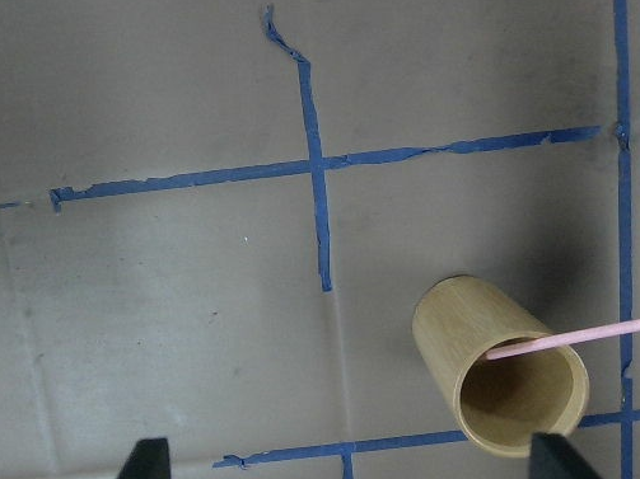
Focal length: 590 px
range to the spot at pixel <393, 220>: 464mm
depth of the spot at pixel <487, 438>: 374mm
the spot at pixel <584, 151> depth estimate: 458mm
distance from camera to the spot at pixel <298, 150>: 451mm
